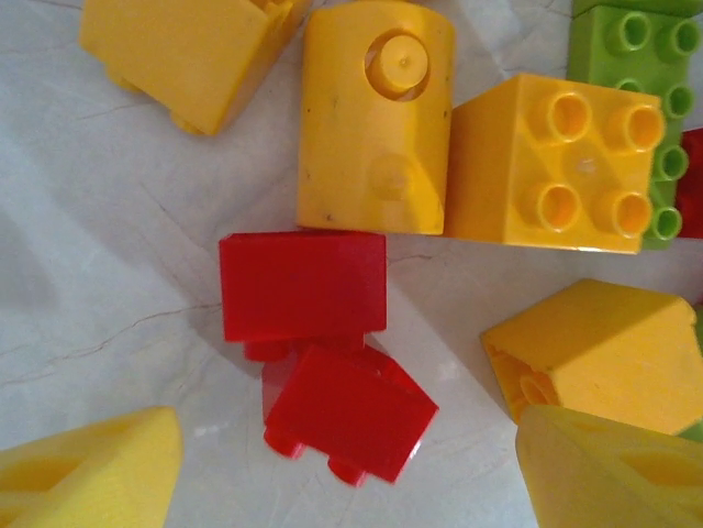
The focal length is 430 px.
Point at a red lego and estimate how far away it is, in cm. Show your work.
Position in the image: (299, 285)
Opposite edges: (222, 298), (386, 291)
Apparent size = √((386 − 222)² + (298 − 291)²) = 164 px
Actual size ≈ 3.1 cm
Depth = focal length × actual size / apparent size = 430 × 3.1 / 164 = 8.1 cm
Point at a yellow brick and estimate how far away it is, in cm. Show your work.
Position in the image: (550, 154)
Opposite edges: (544, 246), (563, 81)
Apparent size = √((563 − 544)² + (246 − 81)²) = 166 px
Actual size ≈ 3.0 cm
Depth = focal length × actual size / apparent size = 430 × 3.0 / 166 = 7.8 cm
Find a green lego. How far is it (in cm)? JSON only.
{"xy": [621, 48], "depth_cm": 10.9}
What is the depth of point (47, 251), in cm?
9.9
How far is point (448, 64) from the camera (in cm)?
8.8
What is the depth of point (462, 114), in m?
0.096
